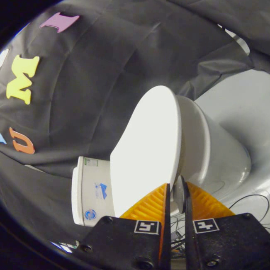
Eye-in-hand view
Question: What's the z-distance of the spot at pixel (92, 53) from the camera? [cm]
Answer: 64.4cm

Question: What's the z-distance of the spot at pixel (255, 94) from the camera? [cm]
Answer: 43.6cm

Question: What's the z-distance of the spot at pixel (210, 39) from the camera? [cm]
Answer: 48.2cm

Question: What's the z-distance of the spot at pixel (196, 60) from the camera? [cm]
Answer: 67.3cm

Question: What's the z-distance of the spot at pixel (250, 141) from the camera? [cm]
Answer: 42.0cm

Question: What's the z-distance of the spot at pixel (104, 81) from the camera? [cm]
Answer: 81.2cm

